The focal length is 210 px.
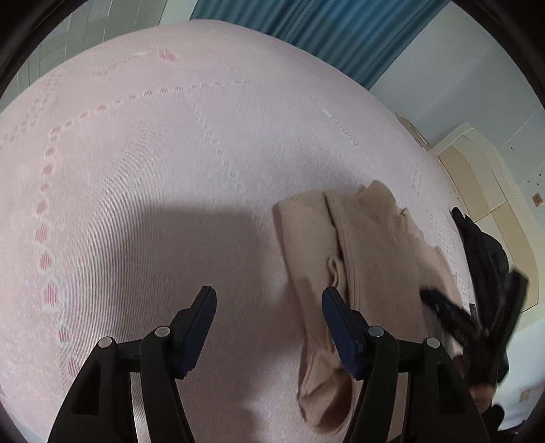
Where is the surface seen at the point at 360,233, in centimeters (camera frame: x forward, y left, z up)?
(20.2, -9.4, 0.3)

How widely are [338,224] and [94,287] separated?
0.21 meters

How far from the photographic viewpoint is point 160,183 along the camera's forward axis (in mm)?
152

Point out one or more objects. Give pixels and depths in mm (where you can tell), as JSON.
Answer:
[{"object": "bedspread", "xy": [153, 163], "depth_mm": 158}, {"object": "cream headboard", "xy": [477, 163]}, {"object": "black garment", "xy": [483, 245]}, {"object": "sleeve", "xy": [313, 272], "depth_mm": 164}, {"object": "sweater", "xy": [371, 245], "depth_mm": 201}]

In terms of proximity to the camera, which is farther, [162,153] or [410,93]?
[410,93]

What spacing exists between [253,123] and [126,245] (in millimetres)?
216

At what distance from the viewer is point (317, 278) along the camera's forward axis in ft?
0.53

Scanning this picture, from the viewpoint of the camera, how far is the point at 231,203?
0.17 m

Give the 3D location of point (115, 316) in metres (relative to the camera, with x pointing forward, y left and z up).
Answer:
(0.097, 0.096, -0.050)

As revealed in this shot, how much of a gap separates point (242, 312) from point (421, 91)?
8.785 ft

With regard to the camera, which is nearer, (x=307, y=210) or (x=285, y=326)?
(x=285, y=326)

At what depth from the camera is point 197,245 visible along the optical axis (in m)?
0.14

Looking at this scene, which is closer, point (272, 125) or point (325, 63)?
point (272, 125)

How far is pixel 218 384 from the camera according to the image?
10.6 centimetres

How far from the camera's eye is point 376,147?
448 mm

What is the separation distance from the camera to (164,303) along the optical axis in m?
0.12

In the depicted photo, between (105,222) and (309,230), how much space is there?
16.7 centimetres

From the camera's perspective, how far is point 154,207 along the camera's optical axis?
5.59 inches
